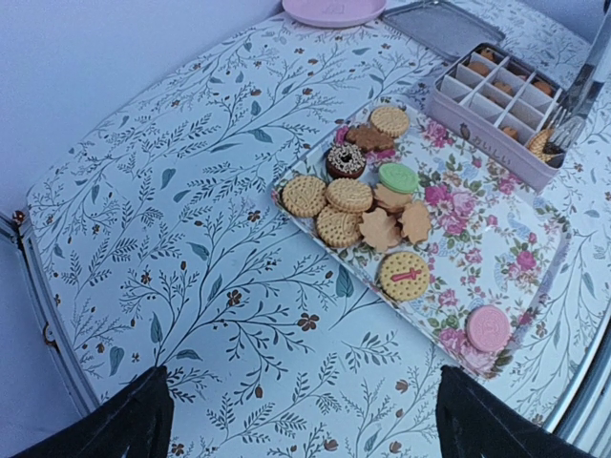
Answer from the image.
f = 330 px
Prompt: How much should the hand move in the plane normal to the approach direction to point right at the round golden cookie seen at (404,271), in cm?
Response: right by 9.4cm and down by 7.8cm

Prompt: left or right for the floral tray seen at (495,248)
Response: right

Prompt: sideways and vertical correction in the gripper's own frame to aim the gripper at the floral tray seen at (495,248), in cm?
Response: right by 19.8cm and down by 6.3cm

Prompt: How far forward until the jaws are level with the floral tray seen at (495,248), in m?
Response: 0.196m

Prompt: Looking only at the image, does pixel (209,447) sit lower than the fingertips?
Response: yes

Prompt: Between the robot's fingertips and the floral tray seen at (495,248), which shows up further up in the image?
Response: the floral tray seen at (495,248)

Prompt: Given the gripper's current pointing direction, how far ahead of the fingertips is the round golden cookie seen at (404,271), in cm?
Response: 18.3cm

